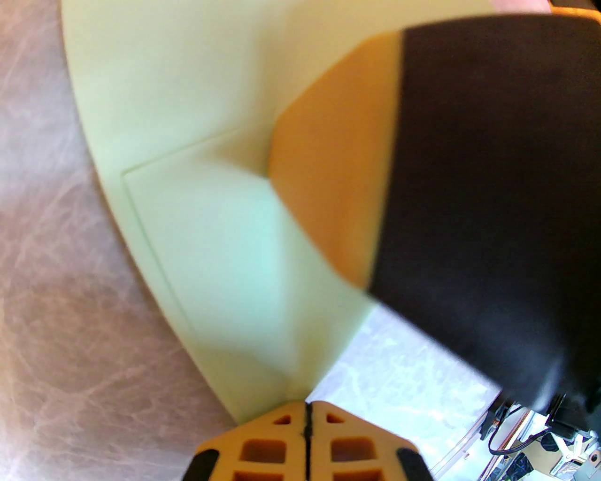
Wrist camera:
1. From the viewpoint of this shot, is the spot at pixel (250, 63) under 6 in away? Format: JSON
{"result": true}
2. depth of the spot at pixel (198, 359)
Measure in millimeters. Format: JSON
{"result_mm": 71}
